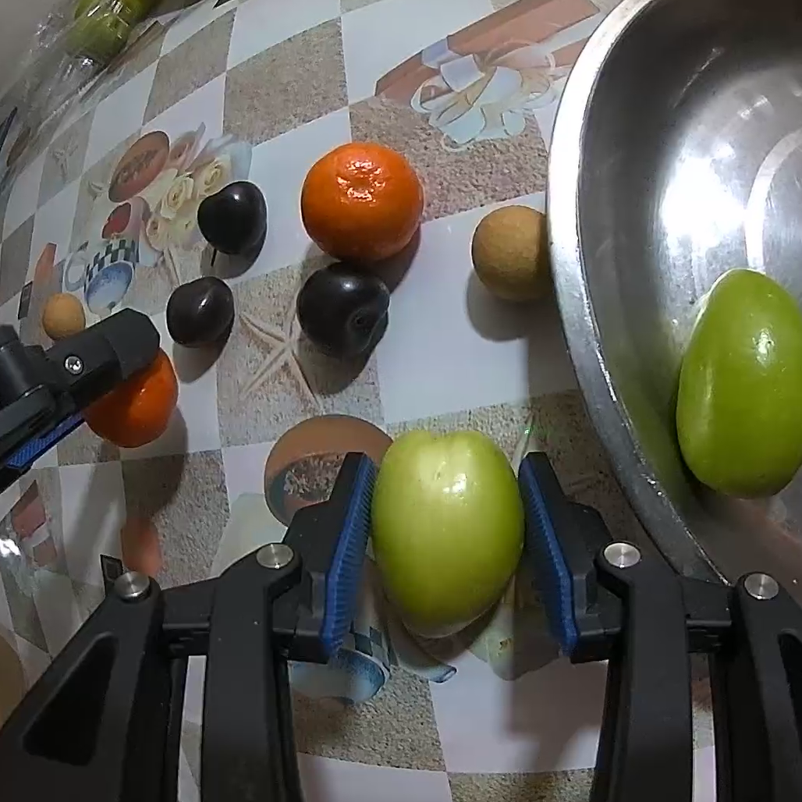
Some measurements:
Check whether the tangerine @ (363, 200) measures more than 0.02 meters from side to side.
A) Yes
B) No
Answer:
A
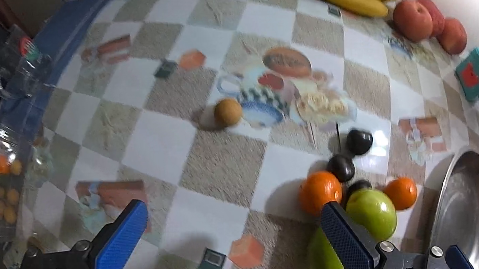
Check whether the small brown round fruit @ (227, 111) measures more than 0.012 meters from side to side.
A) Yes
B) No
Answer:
A
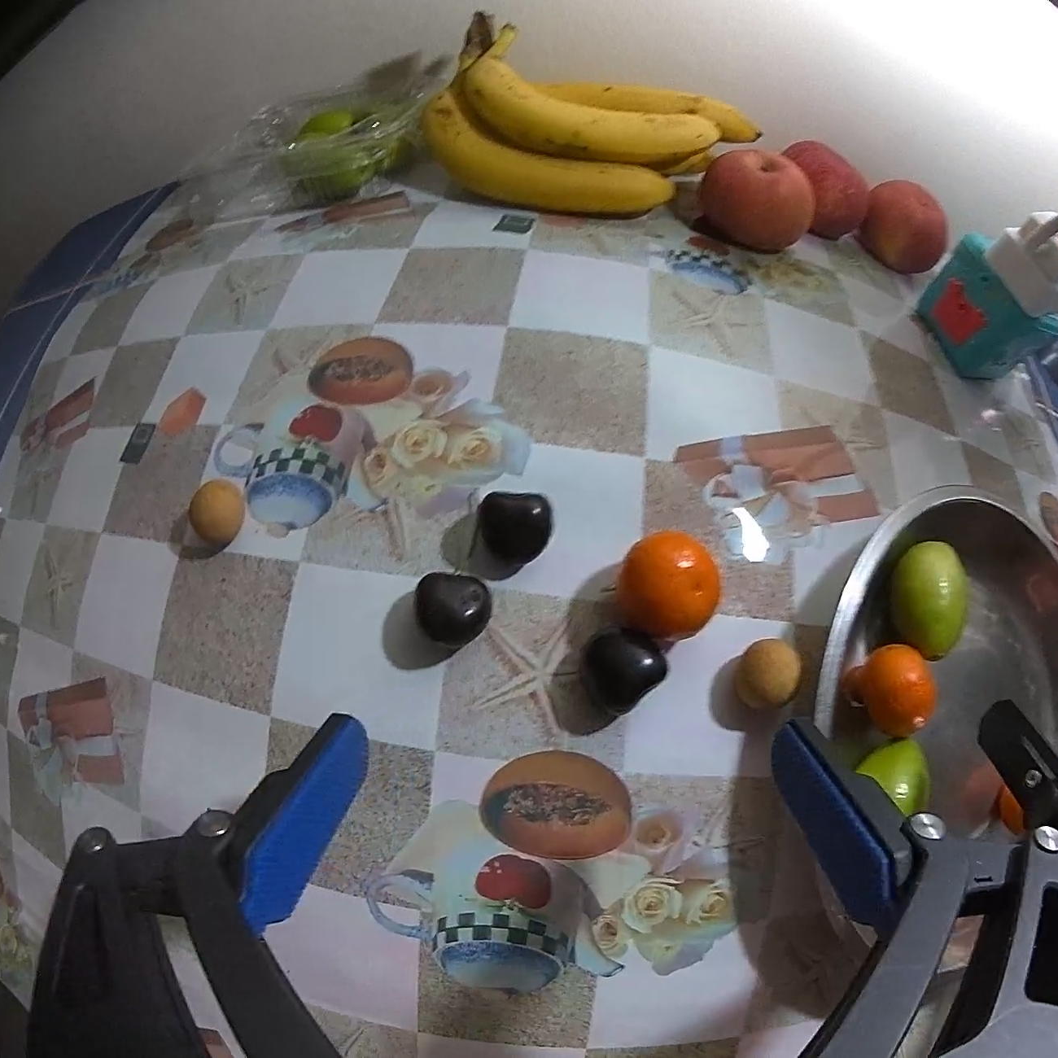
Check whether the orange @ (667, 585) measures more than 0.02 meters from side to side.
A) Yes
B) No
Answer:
A
